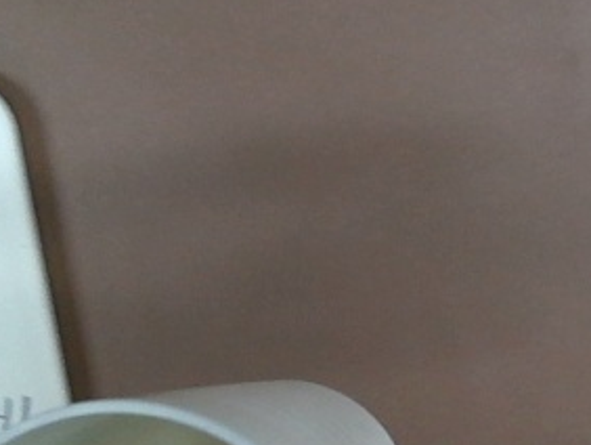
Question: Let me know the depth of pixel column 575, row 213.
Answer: Roughly 39.8 cm from the viewpoint.

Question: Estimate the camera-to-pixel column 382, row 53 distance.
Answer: Maybe 40.7 cm.

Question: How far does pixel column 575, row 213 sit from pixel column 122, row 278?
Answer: Estimated: 24.1 cm.

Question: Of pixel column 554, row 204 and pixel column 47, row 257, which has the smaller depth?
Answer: The nearer one is pixel column 554, row 204.

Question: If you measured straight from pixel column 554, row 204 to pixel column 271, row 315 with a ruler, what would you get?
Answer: I'd say 16.0 cm.

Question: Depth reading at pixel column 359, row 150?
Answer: Pixel column 359, row 150 sits about 41.7 cm away.

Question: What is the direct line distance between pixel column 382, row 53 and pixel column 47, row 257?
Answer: They're about 20.9 cm apart.

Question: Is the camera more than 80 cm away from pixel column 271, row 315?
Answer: no

